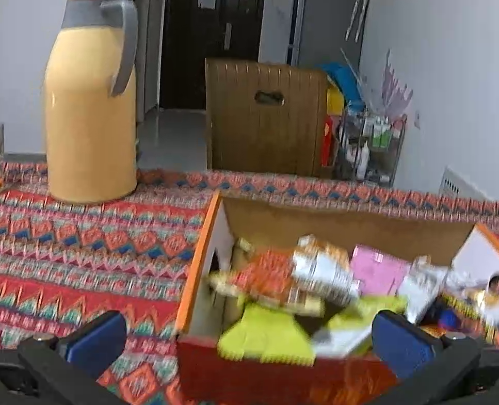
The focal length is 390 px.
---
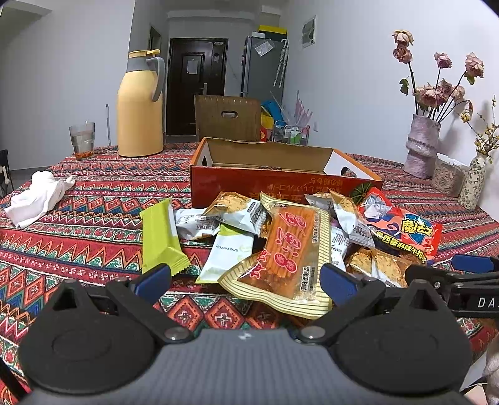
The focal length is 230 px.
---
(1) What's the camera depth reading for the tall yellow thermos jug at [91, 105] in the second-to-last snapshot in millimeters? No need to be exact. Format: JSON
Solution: {"answer_mm": 472}
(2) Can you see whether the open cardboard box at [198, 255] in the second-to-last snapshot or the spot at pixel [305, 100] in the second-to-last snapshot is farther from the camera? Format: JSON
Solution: {"answer": "spot at pixel [305, 100] in the second-to-last snapshot"}
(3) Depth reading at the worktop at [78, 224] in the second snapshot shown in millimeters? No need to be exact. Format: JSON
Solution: {"answer_mm": 285}
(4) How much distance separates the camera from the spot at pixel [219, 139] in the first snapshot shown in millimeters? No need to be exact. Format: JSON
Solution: {"answer_mm": 1132}
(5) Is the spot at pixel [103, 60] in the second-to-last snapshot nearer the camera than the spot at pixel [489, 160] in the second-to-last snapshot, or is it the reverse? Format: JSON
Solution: {"answer": "spot at pixel [103, 60] in the second-to-last snapshot"}
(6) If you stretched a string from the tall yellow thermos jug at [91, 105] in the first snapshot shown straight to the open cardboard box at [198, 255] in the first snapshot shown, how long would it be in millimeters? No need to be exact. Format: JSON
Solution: {"answer_mm": 295}
